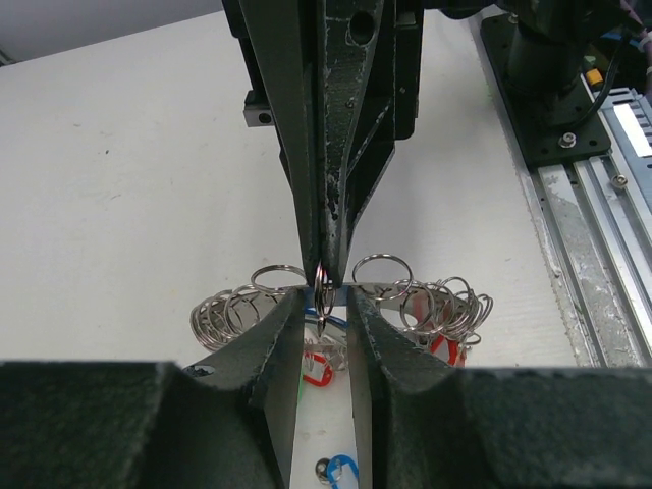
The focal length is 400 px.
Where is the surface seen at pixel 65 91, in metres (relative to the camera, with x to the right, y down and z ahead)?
(-0.368, -0.222, 0.557)

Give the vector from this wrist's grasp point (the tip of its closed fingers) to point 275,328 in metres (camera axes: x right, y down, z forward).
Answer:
(-0.013, 0.002, -0.048)

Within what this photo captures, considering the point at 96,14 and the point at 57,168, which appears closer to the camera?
the point at 57,168

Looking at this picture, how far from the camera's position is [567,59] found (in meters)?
0.339

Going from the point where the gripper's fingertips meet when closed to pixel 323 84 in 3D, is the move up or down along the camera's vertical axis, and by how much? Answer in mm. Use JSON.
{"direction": "up", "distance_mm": 69}

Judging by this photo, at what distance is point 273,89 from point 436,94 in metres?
0.336

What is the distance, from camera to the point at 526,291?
0.311m

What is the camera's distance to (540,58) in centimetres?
34.3

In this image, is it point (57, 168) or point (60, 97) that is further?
point (60, 97)

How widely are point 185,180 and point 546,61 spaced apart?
0.367 metres

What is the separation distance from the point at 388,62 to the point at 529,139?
0.888 feet

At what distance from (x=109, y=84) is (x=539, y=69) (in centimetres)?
52.8

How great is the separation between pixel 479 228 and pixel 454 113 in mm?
132

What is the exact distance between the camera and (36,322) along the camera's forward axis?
395 mm

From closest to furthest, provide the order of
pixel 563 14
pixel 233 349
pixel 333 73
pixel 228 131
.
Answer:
pixel 233 349, pixel 333 73, pixel 563 14, pixel 228 131

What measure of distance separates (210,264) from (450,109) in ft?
0.932

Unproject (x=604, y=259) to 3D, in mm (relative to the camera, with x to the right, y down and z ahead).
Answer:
(222, 9, 315)

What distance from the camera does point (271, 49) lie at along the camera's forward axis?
123 mm

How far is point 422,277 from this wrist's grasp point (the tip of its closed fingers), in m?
0.200

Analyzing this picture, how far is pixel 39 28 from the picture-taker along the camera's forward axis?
631mm

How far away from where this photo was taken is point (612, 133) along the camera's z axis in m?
0.356

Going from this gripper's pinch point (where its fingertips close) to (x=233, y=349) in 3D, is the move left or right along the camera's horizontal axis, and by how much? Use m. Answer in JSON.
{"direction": "left", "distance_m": 0.020}

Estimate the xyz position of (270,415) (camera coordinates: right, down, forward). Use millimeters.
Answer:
(-10, 29, 69)

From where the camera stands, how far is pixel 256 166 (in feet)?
1.386

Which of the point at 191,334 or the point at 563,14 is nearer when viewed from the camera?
the point at 563,14

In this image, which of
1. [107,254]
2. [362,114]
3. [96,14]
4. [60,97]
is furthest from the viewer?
[96,14]

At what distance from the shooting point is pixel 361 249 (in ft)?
1.166
